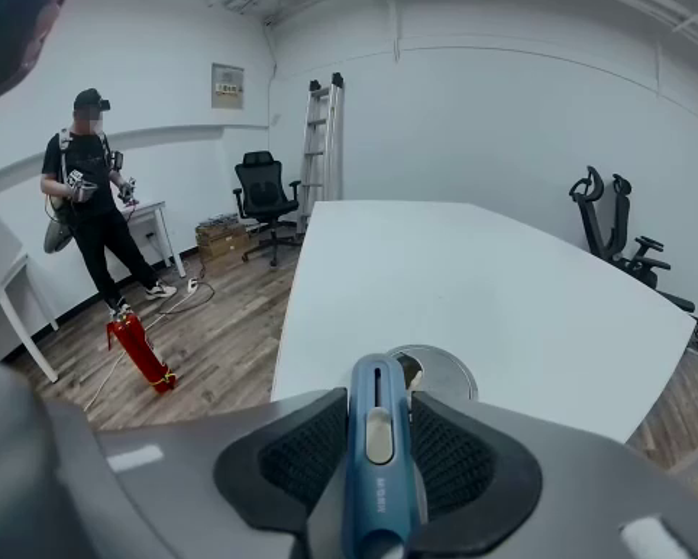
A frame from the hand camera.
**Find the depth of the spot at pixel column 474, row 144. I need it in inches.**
168.2 inches.

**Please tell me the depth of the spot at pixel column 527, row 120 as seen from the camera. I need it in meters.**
3.413 meters.

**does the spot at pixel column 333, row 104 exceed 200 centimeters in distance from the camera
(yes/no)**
Yes.

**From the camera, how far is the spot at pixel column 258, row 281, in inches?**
169.0 inches.

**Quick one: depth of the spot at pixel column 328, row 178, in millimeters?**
6082 millimeters.

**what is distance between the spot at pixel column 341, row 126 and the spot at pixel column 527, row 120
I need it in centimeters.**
463.7 centimeters.

